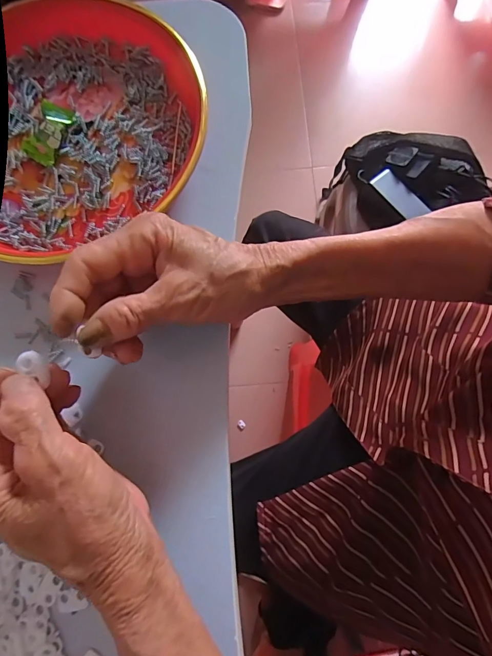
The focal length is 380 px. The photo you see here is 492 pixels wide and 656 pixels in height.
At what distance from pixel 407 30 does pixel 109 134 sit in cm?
155.7

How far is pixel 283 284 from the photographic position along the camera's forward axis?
243 millimetres

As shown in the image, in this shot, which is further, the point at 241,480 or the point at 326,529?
the point at 241,480

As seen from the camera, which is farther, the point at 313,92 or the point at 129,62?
the point at 313,92

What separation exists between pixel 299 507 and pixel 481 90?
170.6 cm

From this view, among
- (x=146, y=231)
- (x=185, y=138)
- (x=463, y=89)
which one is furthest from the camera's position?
(x=463, y=89)

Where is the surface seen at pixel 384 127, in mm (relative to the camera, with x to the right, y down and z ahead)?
(576, -831, 1583)

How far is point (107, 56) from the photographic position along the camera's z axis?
12.30 inches

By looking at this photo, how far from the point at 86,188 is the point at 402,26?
1601 millimetres

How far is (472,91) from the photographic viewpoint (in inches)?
56.51

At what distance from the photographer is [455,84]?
142.5 centimetres

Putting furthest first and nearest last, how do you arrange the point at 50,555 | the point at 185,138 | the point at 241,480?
the point at 241,480
the point at 185,138
the point at 50,555

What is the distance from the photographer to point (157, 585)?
0.18 m

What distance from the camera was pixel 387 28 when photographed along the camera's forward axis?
4.479 feet

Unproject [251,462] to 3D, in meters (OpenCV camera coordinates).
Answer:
(0.008, 0.176, 0.498)

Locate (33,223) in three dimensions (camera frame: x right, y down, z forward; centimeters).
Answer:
(-15.9, -7.8, 28.5)

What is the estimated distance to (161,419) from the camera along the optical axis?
0.26 metres

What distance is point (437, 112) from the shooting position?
1524mm

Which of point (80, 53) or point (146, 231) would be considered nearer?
point (146, 231)

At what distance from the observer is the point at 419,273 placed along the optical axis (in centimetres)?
26.4

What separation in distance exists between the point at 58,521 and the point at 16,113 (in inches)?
12.05

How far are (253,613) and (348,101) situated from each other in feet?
5.56

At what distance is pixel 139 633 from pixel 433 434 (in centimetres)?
23.9
